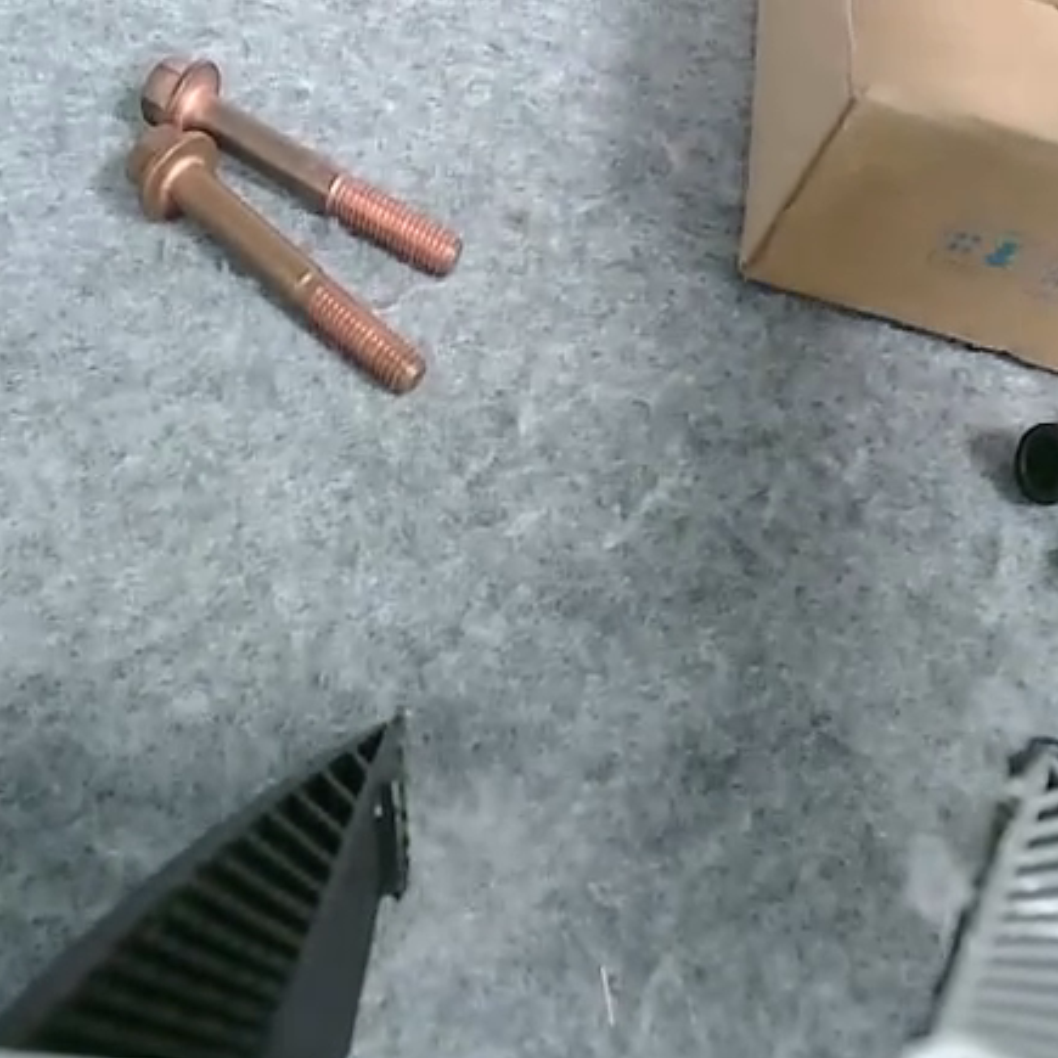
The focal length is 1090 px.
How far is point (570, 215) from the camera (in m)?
0.258
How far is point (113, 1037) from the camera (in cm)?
8.4
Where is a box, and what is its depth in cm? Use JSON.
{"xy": [947, 183], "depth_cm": 22.1}
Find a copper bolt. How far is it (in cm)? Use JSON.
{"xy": [178, 93], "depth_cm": 23.3}
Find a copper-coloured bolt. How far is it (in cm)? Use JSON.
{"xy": [173, 176], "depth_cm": 22.6}
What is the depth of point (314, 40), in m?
0.269
